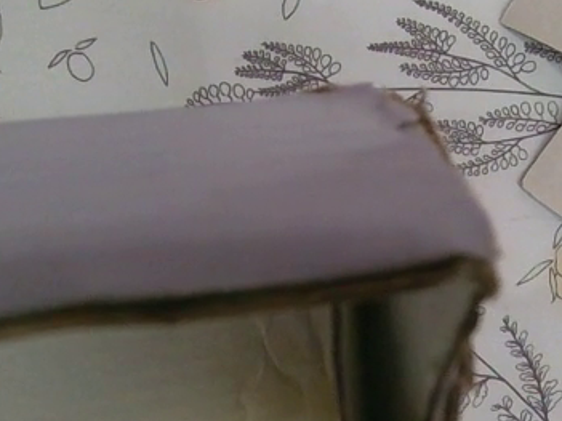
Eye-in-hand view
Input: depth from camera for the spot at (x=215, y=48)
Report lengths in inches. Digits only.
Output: 5.0
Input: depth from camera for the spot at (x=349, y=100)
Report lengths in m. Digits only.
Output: 0.127
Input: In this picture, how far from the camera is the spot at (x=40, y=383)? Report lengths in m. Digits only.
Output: 0.130
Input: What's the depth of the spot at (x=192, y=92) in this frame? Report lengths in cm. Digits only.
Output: 12.7
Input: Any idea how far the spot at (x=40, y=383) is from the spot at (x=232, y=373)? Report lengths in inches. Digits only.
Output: 1.5
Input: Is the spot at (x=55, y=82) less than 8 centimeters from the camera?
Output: No.
